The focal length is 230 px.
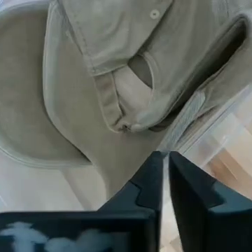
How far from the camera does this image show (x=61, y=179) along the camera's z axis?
0.313 m

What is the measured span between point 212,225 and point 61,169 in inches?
11.15

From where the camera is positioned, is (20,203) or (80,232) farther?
(20,203)

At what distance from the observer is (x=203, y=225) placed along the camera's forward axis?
0.058 m

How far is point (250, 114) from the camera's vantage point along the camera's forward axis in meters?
0.246

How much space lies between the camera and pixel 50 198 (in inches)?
12.42

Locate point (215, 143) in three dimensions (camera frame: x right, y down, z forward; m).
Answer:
(0.103, 0.021, 0.255)

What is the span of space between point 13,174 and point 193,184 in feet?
1.069

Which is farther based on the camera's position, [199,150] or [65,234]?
[199,150]

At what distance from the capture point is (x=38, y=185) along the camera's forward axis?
323mm

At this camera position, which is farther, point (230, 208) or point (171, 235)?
point (171, 235)

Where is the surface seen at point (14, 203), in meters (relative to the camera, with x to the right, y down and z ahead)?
(-0.155, 0.108, 0.332)

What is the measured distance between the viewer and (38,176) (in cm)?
32.4

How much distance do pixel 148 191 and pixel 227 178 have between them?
0.702ft

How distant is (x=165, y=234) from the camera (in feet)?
0.865

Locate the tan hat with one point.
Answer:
(150, 148)

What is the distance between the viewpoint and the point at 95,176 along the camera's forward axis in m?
0.298

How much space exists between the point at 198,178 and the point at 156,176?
0.57 inches
